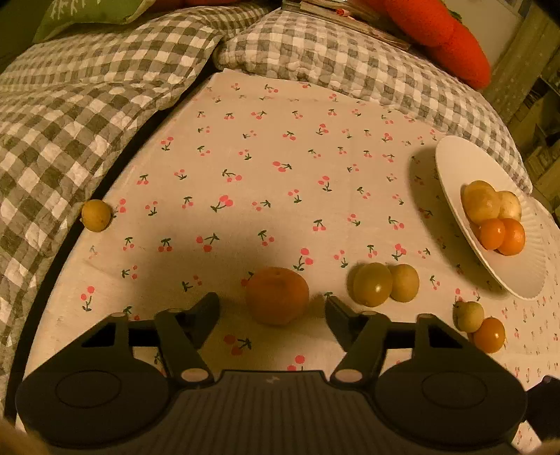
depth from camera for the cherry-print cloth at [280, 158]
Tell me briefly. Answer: Looks like 0.237 m.
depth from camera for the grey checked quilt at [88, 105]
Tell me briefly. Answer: Looks like 0.171 m.
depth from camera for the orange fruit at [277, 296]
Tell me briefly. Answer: Looks like 0.146 m.
